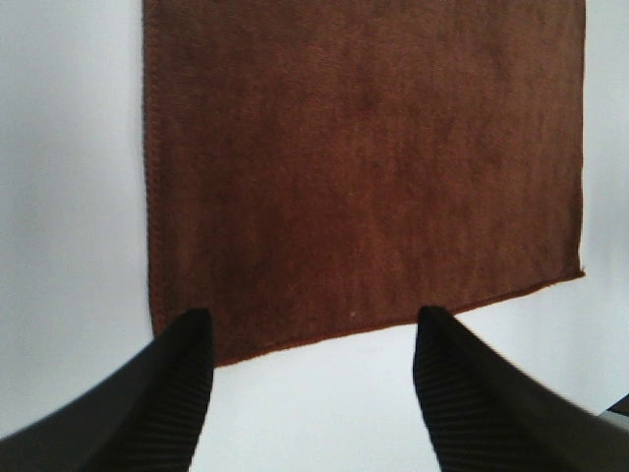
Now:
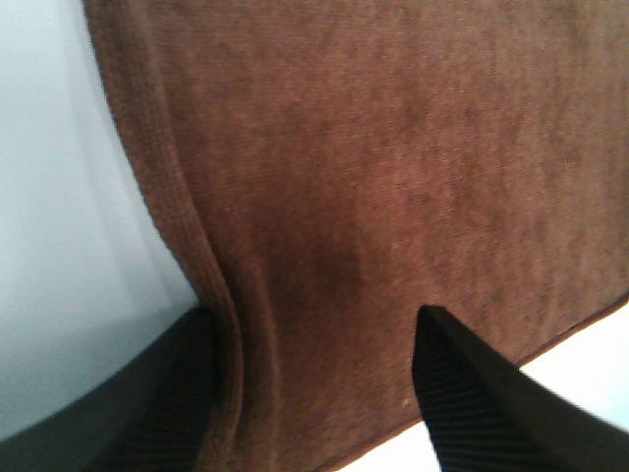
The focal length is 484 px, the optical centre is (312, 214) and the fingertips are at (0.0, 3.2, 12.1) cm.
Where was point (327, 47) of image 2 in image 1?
[309, 40]
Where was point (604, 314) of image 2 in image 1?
[519, 294]
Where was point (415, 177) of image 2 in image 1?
[368, 147]
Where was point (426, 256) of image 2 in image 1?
[373, 208]
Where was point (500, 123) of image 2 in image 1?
[435, 122]
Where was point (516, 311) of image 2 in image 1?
[443, 270]
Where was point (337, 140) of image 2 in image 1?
[312, 106]
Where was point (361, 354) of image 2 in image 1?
[321, 266]
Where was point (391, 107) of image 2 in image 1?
[352, 92]
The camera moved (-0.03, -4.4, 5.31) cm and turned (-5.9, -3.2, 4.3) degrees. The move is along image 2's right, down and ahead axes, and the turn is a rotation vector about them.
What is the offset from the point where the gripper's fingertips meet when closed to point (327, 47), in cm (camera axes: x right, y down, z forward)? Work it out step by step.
Match in image 1: (309, 40)
Lens distortion: small
With the camera's turn undone = (309, 40) rotated by (5.9, 3.2, -4.3) degrees = (321, -19)
Parallax in y = -19 - 47 = -66 px
Pixels from centre = -19 - 214 = -233 px
Depth = (focal length * move down - pixels from centre * move ahead) / parallax = (484 * (-4.4) - (-233) * 5.31) / (-66) = (-2129.6 - (-1237.23)) / (-66) = -892.37 / (-66) = 13.5 cm
Right of the camera = (x - centre x) * depth / focal length = (327 - 312) * 13.5 / 484 = 0.4 cm
Down from the camera = (y - centre y) * depth / focal length = (47 - 214) * 13.5 / 484 = -4.7 cm
Offset = (right, down, depth) - fingertips = (0.4, -4.7, 13.5) - (0.0, 3.2, 12.1) = (0.4, -7.9, 1.4) cm
Between the fingers? no
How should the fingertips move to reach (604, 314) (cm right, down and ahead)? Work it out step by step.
Match in image 1: (519, 294)
Lens distortion: small
With the camera's turn undone = (519, 294) rotated by (5.9, 3.2, -4.3) degrees = (553, 228)
Parallax in y = 228 - 314 = -86 px
Pixels from centre = 228 - 214 = 14 px
Depth = (focal length * move down - pixels from centre * move ahead) / parallax = (484 * (-4.4) - 14 * 5.31) / (-86) = (-2129.6 - 74.34) / (-86) = -2203.94 / (-86) = 25.6 cm
Right of the camera ~ 15.3 cm
Down from the camera ~ 5.2 cm
Offset = (right, down, depth) - fingertips = (15.3, 5.2, 25.6) - (0.0, 3.2, 12.1) = (15.3, 2.0, 13.5) cm
Between the fingers? no
